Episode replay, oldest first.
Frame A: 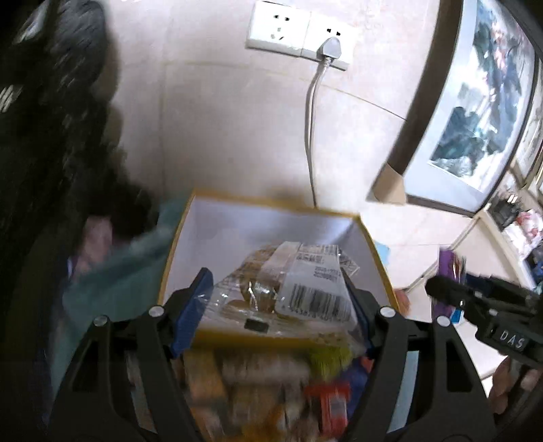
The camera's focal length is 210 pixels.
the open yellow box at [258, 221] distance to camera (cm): 38.4
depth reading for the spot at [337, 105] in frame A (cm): 31.7
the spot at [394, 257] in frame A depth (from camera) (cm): 71.3
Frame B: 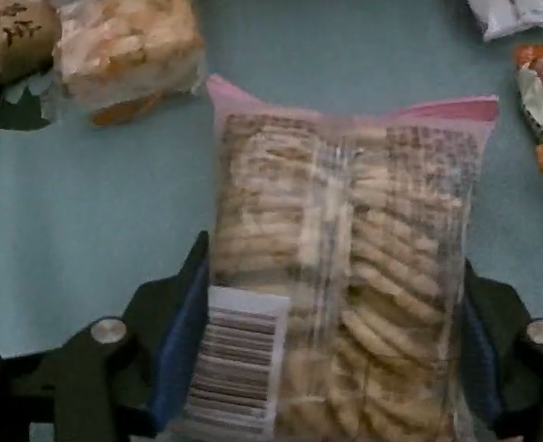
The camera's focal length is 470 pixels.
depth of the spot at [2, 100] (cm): 15.3
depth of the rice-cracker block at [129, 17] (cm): 12.8
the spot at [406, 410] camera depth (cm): 8.8
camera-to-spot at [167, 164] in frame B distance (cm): 14.0
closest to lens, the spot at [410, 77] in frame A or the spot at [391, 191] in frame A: spot at [410, 77] in frame A
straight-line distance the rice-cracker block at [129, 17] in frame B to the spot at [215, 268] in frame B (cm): 8.1
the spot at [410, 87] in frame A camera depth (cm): 28.2
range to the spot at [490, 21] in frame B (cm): 13.6
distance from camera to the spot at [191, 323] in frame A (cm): 7.9
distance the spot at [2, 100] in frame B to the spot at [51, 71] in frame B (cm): 2.2
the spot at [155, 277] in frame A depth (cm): 29.9
